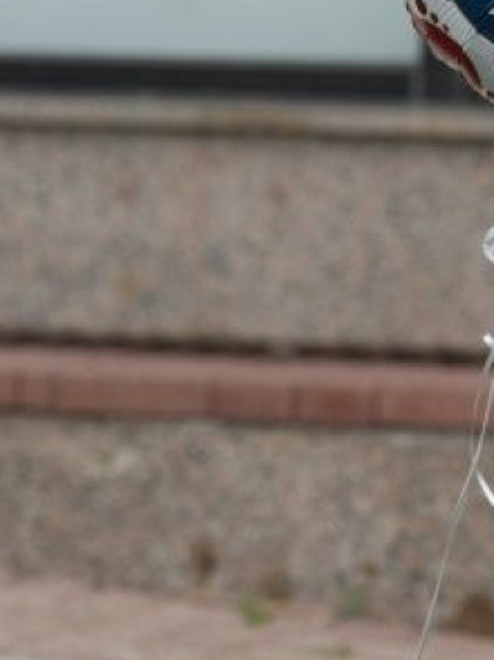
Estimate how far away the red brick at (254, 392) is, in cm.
1373.4
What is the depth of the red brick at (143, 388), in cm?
1392.2
